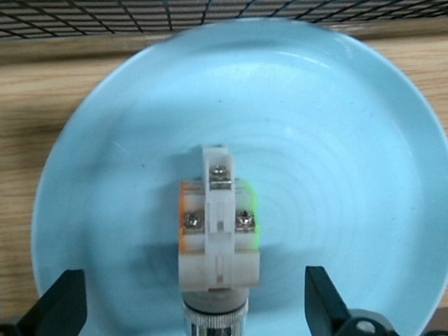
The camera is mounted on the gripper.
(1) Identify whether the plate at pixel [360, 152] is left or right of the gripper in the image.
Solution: right
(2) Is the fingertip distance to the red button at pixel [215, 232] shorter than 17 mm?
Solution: no
